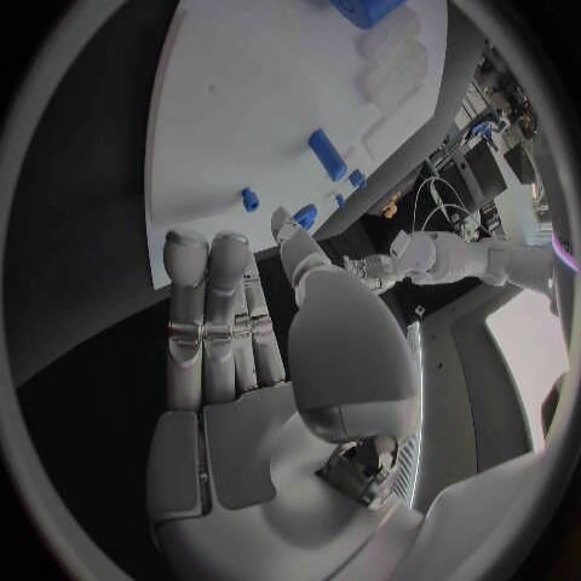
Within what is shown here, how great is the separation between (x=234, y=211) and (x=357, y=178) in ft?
0.669

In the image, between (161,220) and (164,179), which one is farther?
(161,220)

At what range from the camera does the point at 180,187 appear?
8.8cm

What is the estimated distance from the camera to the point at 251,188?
137mm

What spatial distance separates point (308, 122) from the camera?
104 millimetres

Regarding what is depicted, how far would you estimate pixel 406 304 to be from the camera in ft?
8.114

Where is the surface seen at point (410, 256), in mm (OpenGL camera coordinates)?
(277, 61, -297)

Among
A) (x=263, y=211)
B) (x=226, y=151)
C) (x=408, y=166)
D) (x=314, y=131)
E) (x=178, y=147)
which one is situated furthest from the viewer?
(x=408, y=166)

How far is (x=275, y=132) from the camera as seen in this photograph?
97mm

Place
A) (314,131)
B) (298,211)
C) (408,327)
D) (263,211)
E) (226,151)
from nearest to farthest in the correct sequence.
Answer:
(226,151), (314,131), (263,211), (298,211), (408,327)

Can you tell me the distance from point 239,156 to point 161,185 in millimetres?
55

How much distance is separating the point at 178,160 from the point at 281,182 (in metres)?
0.108

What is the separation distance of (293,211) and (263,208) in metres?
0.080

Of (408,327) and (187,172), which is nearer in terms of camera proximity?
(187,172)

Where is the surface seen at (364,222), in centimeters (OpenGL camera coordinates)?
(134.5, 93.5, -250.2)

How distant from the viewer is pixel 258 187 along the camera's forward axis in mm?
142

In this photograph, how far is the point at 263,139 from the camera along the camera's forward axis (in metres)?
0.097

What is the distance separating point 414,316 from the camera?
7.893 feet

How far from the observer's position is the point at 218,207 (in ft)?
0.433

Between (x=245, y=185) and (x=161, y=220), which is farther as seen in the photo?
(x=245, y=185)

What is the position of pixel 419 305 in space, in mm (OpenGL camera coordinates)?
(2377, -217, -2331)

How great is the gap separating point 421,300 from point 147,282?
11.033 ft

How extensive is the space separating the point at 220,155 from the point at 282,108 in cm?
4.8
